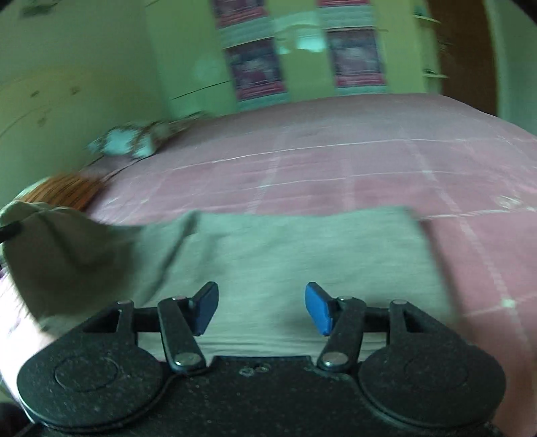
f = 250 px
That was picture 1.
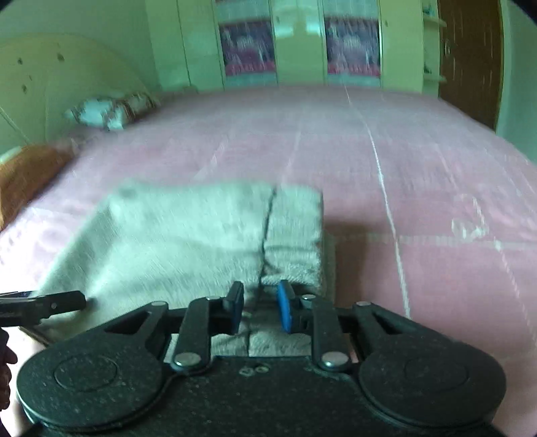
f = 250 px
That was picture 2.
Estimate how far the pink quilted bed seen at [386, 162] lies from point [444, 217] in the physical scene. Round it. 16 cm
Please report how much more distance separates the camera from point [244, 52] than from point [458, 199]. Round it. 121 cm
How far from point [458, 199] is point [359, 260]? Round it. 22 cm
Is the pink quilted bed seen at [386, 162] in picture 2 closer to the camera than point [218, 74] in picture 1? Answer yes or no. yes
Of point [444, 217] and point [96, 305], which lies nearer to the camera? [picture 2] point [96, 305]
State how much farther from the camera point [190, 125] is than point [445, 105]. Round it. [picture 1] 53 cm
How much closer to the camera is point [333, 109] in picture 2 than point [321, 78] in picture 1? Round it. 92 cm
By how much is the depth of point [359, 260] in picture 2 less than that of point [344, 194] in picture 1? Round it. 15 cm
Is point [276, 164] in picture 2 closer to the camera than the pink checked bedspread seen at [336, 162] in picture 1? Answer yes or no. yes
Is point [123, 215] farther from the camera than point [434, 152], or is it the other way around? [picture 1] point [123, 215]
